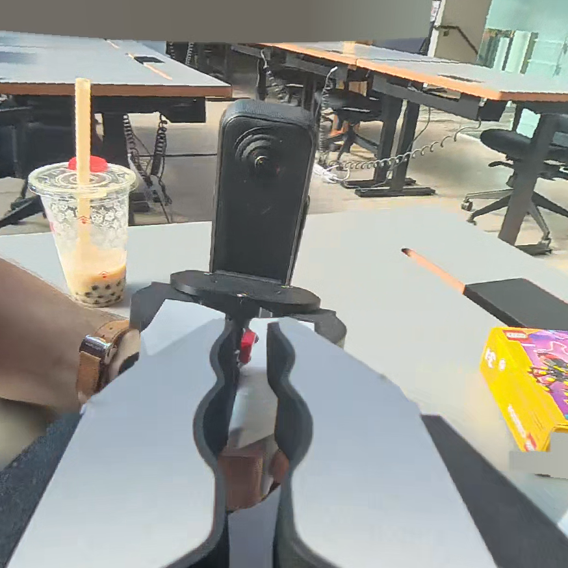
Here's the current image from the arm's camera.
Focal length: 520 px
**Question:** The spot at (526, 80) or the spot at (437, 197), farther from camera?
**Answer:** spot at (437, 197)

**Question:** Range to the spot at (1, 125), in m?
**Answer:** 2.19

**Question:** For this photo, is the spot at (156, 201) or the spot at (19, 167) closer to the camera?
**Answer:** spot at (19, 167)

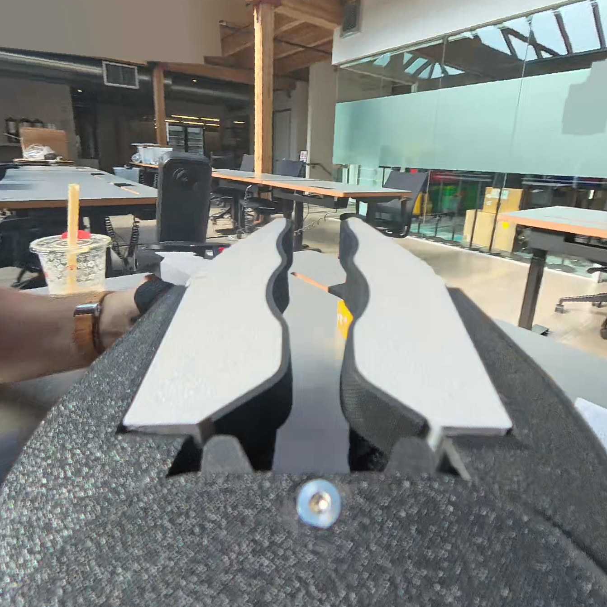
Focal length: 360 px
**Question:** The spot at (454, 99) or the spot at (378, 360), farther from camera?
**Answer:** spot at (454, 99)

**Question:** Range to the spot at (561, 291), in m?
**Answer:** 2.96

**Question:** For this photo, is the spot at (265, 56) or the spot at (279, 456) closer to the camera?
**Answer:** spot at (279, 456)

